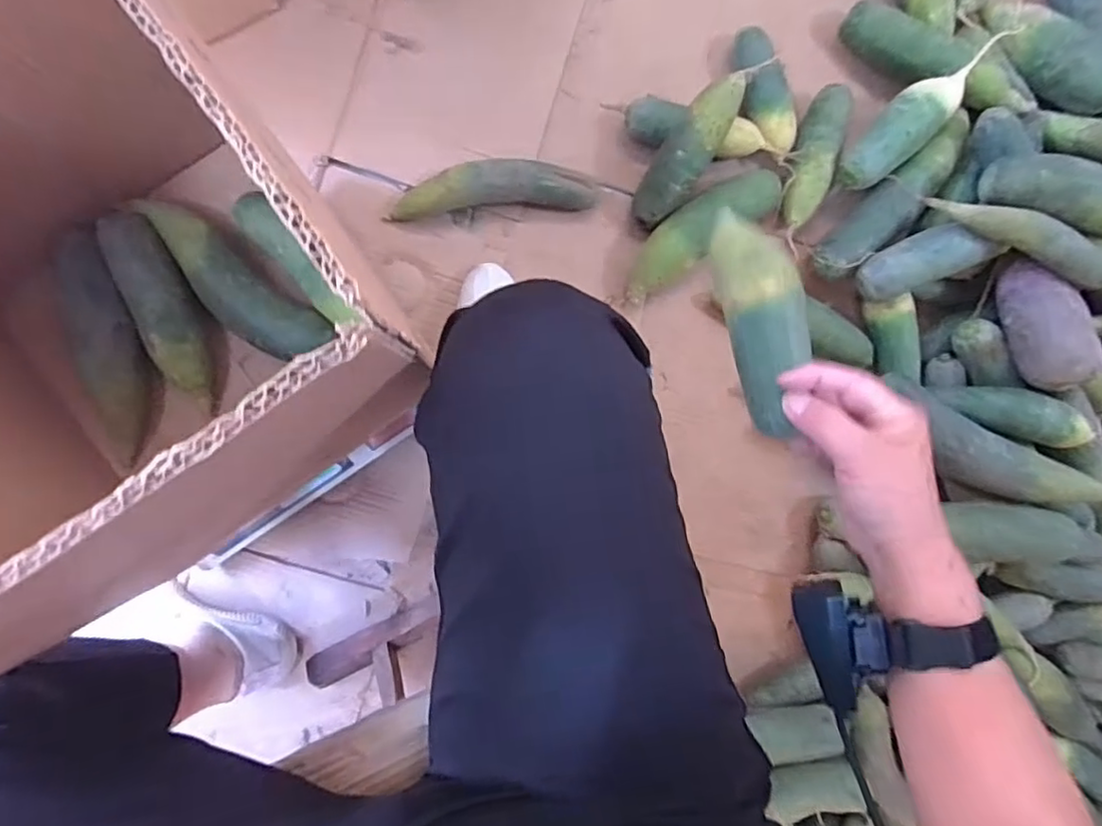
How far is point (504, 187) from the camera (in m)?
0.710
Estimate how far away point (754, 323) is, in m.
0.402
